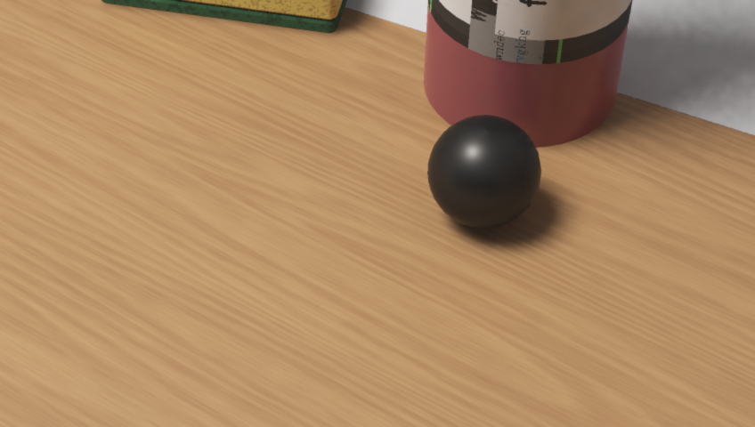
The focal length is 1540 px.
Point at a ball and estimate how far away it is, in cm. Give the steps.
Location: (484, 172)
Opposite edges: (427, 171), (540, 171)
Size in the image = 540 - 427 = 113 px
True size: about 3.9 cm
Depth = focal length * true size / size in the image = 1540 * 3.9 / 113 = 53.2 cm
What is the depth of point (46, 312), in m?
0.516
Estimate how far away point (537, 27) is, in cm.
54.1
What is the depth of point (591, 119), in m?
0.583
